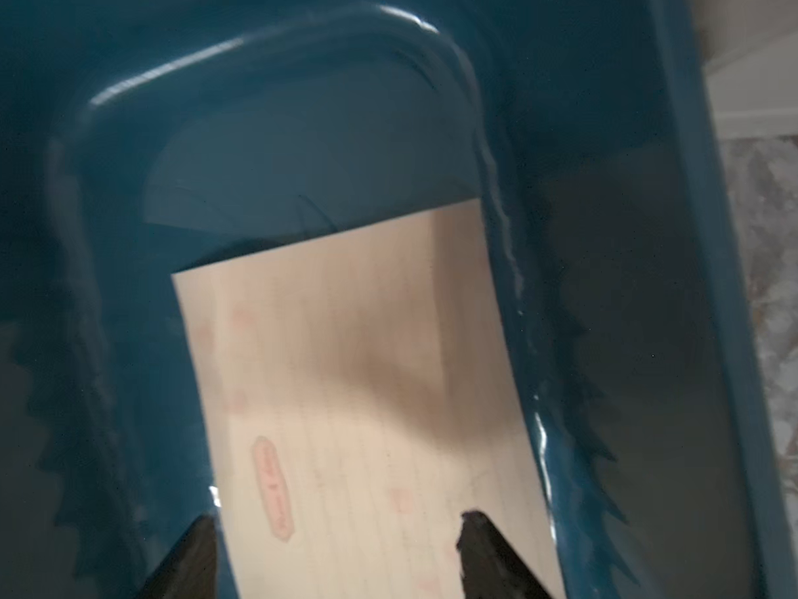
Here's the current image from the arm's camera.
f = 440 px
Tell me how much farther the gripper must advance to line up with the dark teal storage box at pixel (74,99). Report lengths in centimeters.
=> 7.7 cm
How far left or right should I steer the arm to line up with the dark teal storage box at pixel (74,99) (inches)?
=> 3.2 in left
